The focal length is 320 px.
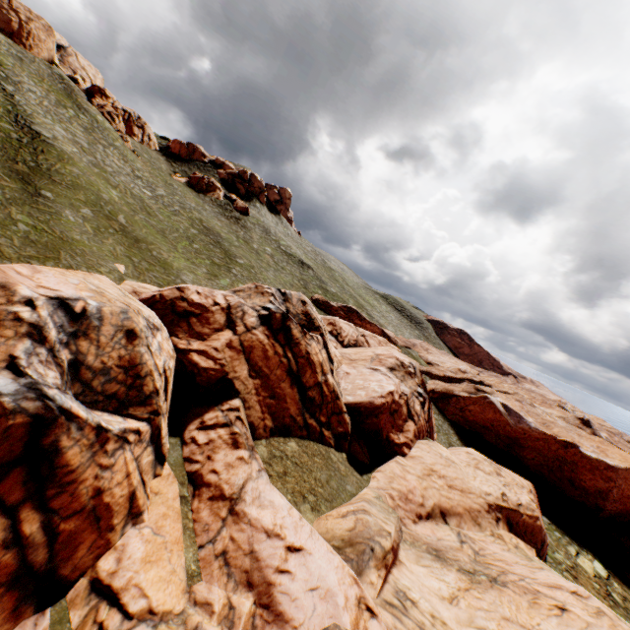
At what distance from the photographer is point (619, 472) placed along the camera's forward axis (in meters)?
37.2

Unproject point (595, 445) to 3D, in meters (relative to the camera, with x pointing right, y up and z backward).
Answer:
(37.17, -17.31, -41.81)

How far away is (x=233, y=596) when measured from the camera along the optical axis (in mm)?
11383

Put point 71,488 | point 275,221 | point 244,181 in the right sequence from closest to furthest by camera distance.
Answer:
point 71,488 → point 244,181 → point 275,221

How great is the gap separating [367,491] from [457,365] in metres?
48.2

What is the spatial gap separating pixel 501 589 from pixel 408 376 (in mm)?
17422

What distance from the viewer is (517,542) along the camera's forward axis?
73.5 feet

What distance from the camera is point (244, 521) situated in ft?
44.4

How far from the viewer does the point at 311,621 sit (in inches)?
429

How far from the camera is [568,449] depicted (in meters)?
39.0

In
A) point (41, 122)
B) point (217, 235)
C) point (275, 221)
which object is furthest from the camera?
point (275, 221)

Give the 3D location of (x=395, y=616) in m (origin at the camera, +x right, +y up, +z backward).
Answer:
(3.20, -12.04, -12.57)

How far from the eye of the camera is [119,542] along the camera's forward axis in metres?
10.8

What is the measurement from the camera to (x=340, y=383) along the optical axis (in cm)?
2906

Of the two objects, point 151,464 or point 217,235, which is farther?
point 217,235

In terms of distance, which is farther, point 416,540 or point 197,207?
point 197,207

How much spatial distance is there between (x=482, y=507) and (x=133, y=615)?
77.8ft

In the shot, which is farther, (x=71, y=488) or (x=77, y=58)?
(x=77, y=58)

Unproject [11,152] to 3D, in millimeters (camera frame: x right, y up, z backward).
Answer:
(-25111, 13471, -26047)

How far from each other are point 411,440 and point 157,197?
4308 cm

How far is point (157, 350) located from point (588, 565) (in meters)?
43.2

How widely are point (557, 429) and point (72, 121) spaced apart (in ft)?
250

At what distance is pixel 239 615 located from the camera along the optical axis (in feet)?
35.4
